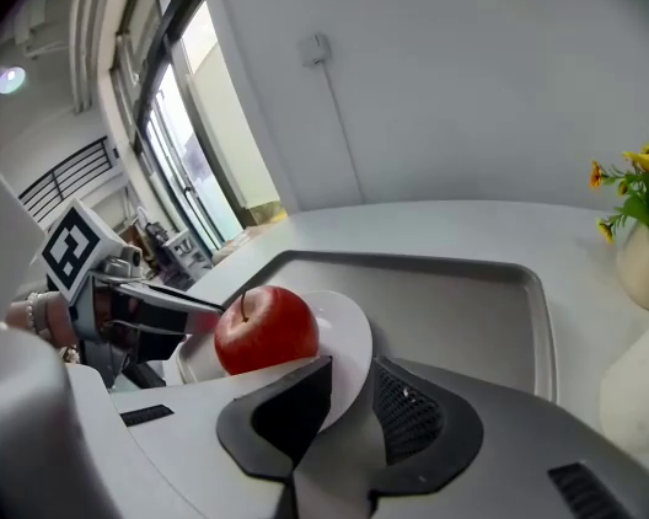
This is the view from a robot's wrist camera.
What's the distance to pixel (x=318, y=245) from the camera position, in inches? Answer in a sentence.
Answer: The distance between the lens and pixel (x=318, y=245) is 16.1 inches.
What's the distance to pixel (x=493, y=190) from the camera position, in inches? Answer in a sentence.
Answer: The distance between the lens and pixel (x=493, y=190) is 14.3 inches.
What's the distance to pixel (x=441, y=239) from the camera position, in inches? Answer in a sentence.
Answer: The distance between the lens and pixel (x=441, y=239) is 10.3 inches.
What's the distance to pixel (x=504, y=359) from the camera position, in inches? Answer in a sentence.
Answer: The distance between the lens and pixel (x=504, y=359) is 3.6 inches.
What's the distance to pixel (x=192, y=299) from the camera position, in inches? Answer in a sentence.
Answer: The distance between the lens and pixel (x=192, y=299) is 7.4 inches.
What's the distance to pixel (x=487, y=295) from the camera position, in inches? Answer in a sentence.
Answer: The distance between the lens and pixel (x=487, y=295) is 5.5 inches.
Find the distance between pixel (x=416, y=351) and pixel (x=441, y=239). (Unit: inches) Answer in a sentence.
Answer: Pixel (x=416, y=351) and pixel (x=441, y=239) sit about 8.0 inches from each other.
